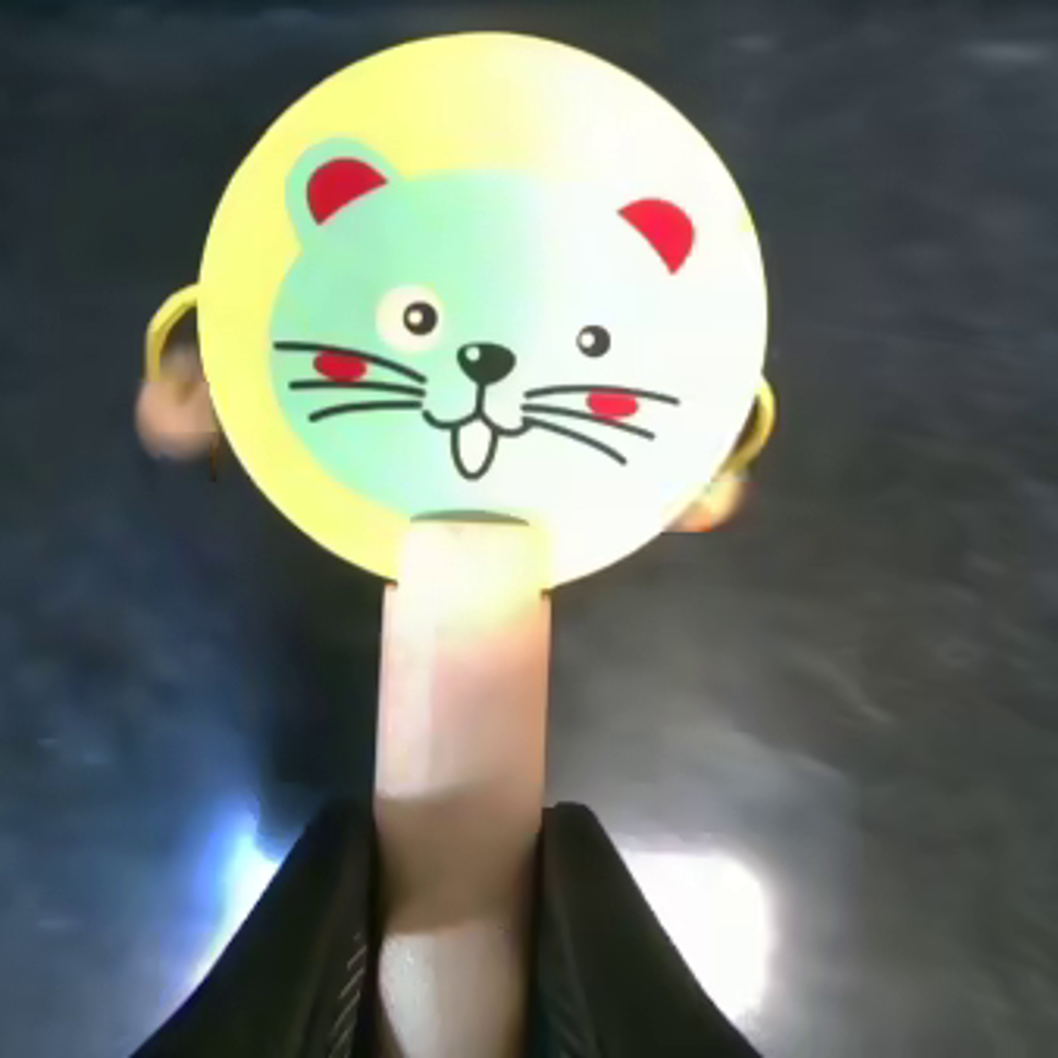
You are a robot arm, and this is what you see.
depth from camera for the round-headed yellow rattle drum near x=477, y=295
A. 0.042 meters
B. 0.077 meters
B
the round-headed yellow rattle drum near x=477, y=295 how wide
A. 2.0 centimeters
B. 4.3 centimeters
B
